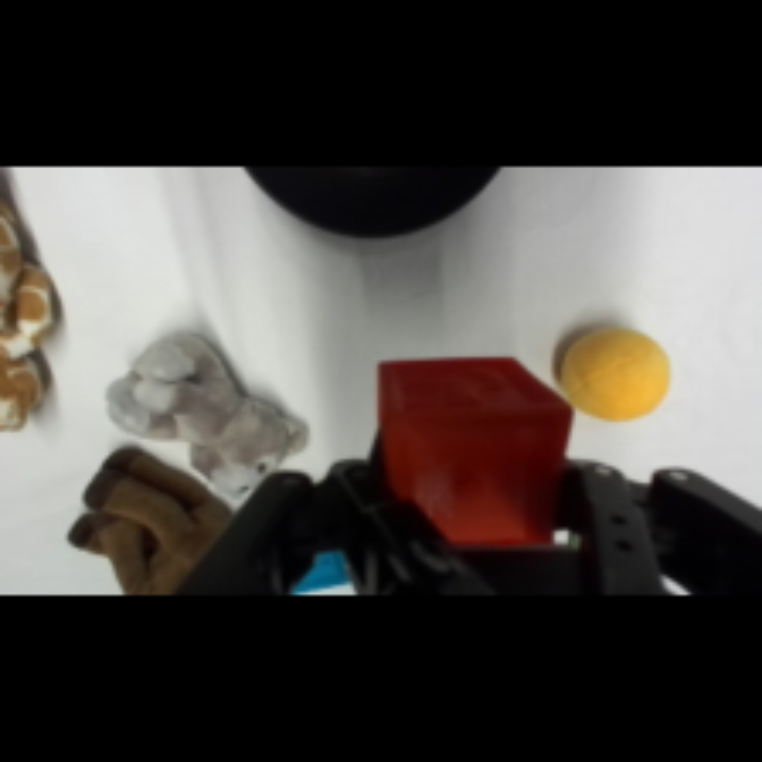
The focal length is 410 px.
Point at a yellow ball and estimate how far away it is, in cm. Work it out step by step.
Location: (614, 375)
Endpoints: (615, 331), (615, 420)
Size in pixels = 420 - 331 = 89 px
True size ≈ 6.3 cm
Distance = focal length * true size / size in pixels = 410 * 6.3 / 89 = 29.0 cm
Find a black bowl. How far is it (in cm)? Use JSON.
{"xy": [365, 202], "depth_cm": 27.0}
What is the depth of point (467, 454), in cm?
11.7
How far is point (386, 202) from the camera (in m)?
0.269
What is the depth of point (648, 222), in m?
0.304
